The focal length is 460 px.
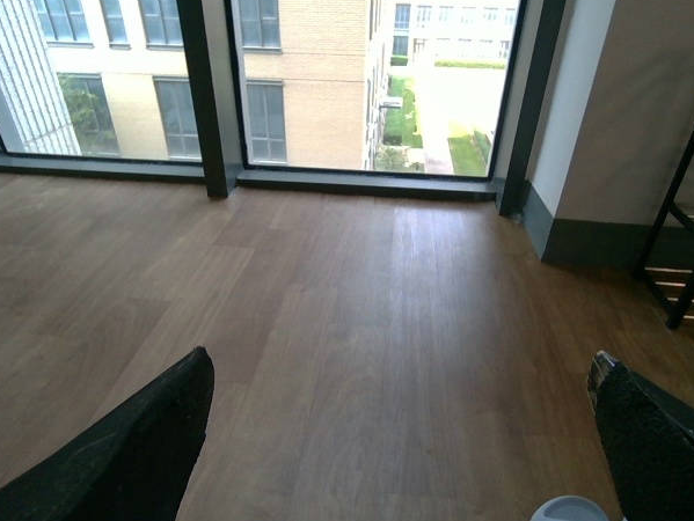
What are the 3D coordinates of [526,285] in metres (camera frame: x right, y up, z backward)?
(0.032, -0.004, -0.081)

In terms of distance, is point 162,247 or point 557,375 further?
point 162,247

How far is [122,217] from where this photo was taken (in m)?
0.102

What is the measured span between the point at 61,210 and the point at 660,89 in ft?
0.389

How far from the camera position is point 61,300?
0.249 ft

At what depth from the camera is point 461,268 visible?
86 mm

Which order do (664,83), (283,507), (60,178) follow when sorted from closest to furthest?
(283,507) → (664,83) → (60,178)

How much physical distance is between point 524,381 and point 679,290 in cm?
3.7

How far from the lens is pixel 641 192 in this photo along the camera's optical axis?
3.07 inches

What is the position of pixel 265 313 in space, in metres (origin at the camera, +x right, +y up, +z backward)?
(-0.013, -0.008, -0.074)

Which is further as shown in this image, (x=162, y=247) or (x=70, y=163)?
(x=70, y=163)

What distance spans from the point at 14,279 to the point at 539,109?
4.03 inches

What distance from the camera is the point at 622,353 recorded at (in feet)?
0.216

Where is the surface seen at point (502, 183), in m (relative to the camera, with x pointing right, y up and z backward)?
(0.035, 0.017, -0.104)

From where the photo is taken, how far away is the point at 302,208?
0.349ft

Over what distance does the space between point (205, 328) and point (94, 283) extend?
0.025 m

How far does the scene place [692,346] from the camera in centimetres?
6.7

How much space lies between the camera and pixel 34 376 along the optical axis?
61 millimetres

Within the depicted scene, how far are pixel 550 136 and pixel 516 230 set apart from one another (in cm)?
2.1

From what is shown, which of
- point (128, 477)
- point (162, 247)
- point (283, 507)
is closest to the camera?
point (128, 477)

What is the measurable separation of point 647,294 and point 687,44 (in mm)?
39

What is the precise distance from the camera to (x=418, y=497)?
4.7cm

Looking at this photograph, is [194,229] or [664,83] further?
[194,229]
